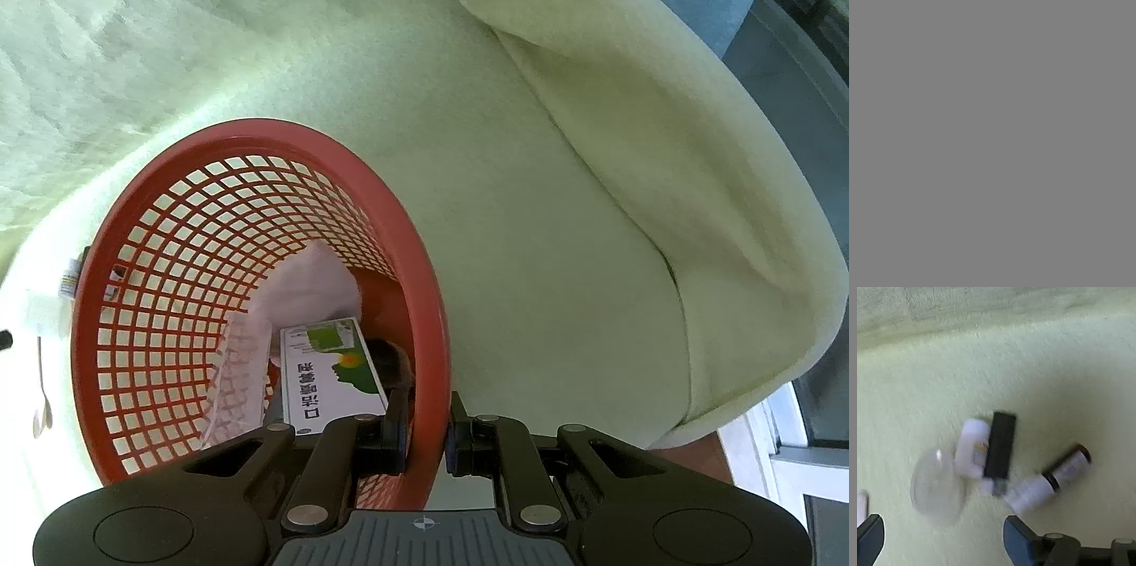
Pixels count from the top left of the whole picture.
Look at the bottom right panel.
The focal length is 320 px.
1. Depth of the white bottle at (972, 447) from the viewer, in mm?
294mm
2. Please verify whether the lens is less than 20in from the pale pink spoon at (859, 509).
yes
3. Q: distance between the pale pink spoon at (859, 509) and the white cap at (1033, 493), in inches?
6.3in
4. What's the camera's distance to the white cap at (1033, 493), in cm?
27.6cm
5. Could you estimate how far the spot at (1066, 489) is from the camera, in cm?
28.7cm
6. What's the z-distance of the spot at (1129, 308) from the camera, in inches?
15.0in
